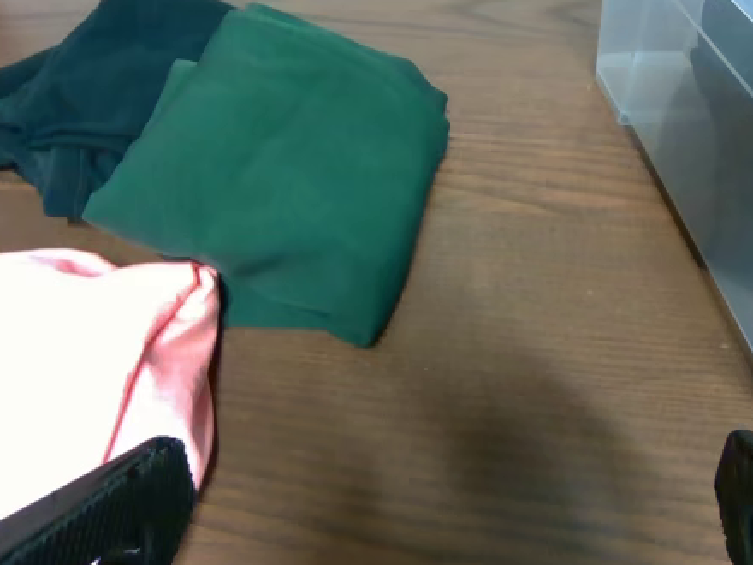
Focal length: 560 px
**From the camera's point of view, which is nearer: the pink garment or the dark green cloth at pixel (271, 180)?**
The pink garment.

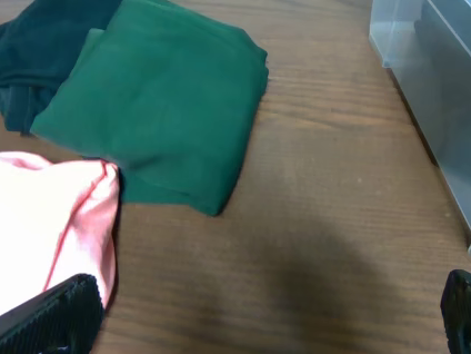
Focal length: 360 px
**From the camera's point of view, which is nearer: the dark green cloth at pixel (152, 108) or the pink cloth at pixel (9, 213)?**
The pink cloth.

